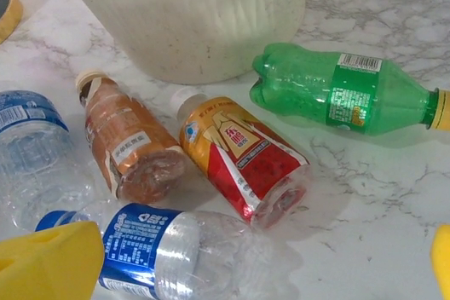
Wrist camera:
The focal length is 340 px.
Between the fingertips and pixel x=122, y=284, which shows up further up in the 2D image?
The fingertips
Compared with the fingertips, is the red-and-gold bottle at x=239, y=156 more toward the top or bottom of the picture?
Top
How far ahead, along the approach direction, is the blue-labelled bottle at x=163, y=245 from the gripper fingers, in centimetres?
Approx. 7.6 centimetres
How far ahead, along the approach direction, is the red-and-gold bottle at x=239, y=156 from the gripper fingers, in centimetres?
Approx. 12.2 centimetres
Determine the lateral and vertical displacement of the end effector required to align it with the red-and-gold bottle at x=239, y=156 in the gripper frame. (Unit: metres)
Left 0.019 metres / down 0.049 metres
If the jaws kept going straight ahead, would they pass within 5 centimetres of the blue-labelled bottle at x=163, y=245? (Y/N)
N
